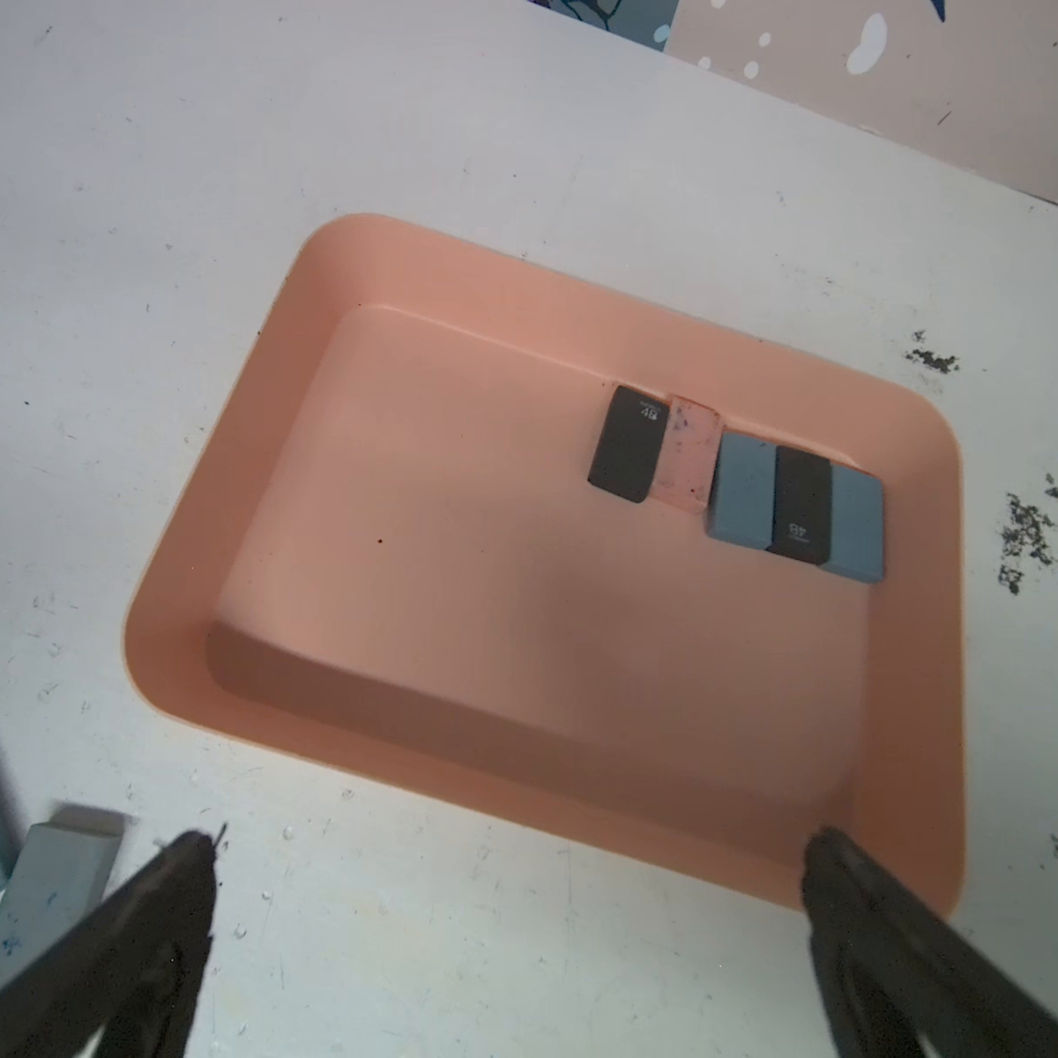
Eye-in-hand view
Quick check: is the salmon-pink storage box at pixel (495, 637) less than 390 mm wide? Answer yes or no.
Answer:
yes
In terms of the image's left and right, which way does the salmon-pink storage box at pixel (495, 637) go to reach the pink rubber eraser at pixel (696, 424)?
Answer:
right
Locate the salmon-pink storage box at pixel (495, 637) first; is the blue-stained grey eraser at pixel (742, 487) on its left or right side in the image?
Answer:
right
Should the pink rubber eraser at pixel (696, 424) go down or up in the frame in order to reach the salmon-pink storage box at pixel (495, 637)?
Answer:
down
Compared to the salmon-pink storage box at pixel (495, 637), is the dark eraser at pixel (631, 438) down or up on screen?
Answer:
up
